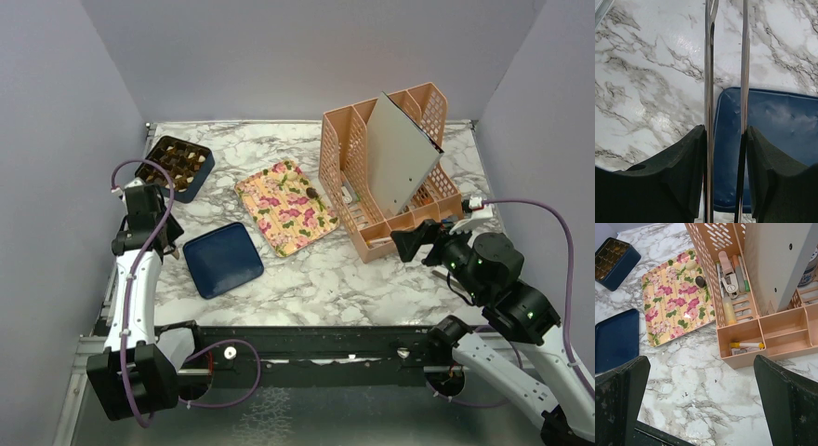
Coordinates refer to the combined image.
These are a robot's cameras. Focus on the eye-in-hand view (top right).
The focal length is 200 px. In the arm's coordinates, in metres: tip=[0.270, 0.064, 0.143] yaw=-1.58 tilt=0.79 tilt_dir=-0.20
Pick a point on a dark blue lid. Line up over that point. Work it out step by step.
Dark blue lid: at (783, 127)
Where the gripper would land: (713, 109)
Gap right in the picture ≈ 0.104 m
Gap up in the picture ≈ -0.031 m
Picture right, in the arm's axes = (cos(yaw), sin(yaw)) = (cos(-1.58), sin(-1.58)) = (-0.009, -1.000)
Picture up, in the arm's axes = (-sin(yaw), cos(yaw)) = (1.000, -0.009)
Move = gap right × picture right + gap up × picture up = 0.104 × (-0.009, -1.000) + (-0.031) × (1.000, -0.009) = (-0.032, -0.104) m
New position = tip + move = (0.270, 0.064) + (-0.032, -0.104) = (0.238, -0.040) m
Length of the move = √((-0.032)² + (-0.104)²) = 0.109 m
Already lined up (within 0.02 m)? 0.109 ≥ 0.02, so no
